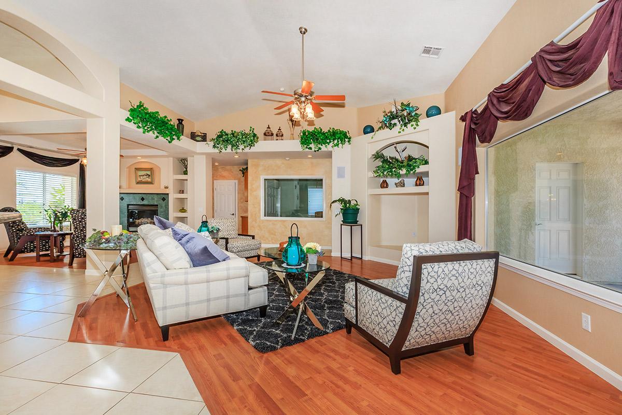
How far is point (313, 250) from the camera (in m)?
3.04
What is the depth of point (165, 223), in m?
3.83
